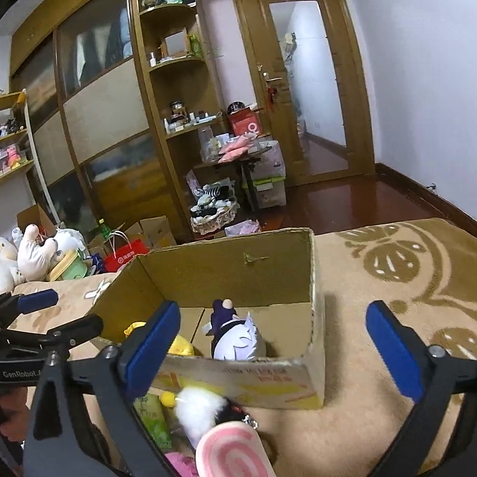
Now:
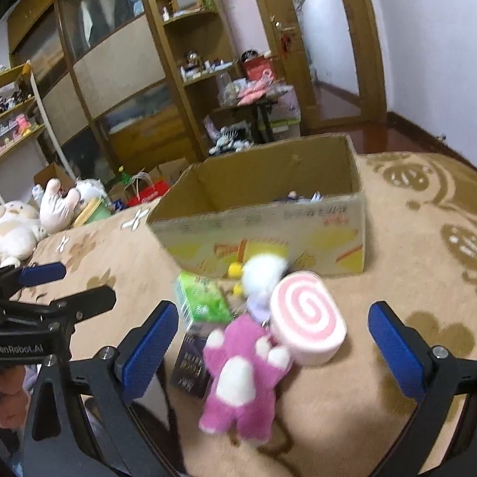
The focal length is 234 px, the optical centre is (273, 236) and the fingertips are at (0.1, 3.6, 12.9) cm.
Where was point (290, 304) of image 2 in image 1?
[215, 461]
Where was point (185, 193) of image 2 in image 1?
[128, 290]
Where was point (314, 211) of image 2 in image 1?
[247, 370]
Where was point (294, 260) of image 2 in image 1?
[234, 397]
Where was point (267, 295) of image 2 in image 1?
[200, 433]
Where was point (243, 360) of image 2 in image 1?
out of view
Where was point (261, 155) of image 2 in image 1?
[212, 251]
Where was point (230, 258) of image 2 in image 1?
[165, 381]
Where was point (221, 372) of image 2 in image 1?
out of view
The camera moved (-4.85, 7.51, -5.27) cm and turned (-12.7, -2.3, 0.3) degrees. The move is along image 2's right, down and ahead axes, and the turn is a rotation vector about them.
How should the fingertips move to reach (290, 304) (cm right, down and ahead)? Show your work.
Same point in image 1: (215, 461)
Lens distortion: too large to triangulate
Depth: about 18.8 cm
Right of the camera = (x - centre x) * depth / focal length = (290 - 273) * 18.8 / 234 = 1.4 cm
Down from the camera = (y - centre y) * depth / focal length = (304 - 236) * 18.8 / 234 = 5.5 cm
From the fingertips = (right, down, depth) - fingertips = (1.4, 5.5, 18.8) - (0.1, 3.6, 12.9) = (1.3, 1.9, 5.9) cm
Is that point where the fingertips would close? no
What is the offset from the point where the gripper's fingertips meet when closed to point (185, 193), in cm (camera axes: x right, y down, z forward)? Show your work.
Same point in image 1: (128, 290)
Lens distortion: too large to triangulate
Depth: about 33.1 cm
Right of the camera: about -13.3 cm
Down from the camera: about -6.6 cm
From the fingertips = (right, down, depth) - fingertips = (-13.3, -6.6, 33.1) - (0.1, 3.6, 12.9) = (-13.4, -10.2, 20.2) cm
Is that point where the fingertips would close? no
